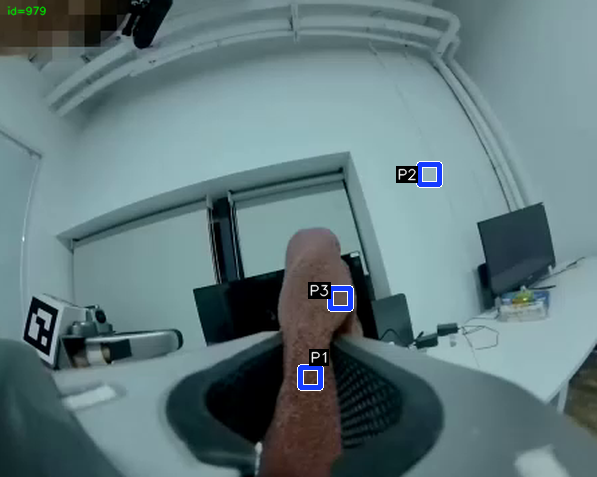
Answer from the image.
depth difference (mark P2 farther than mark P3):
37 inches.
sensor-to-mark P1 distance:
4 inches.
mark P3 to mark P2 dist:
50 inches.
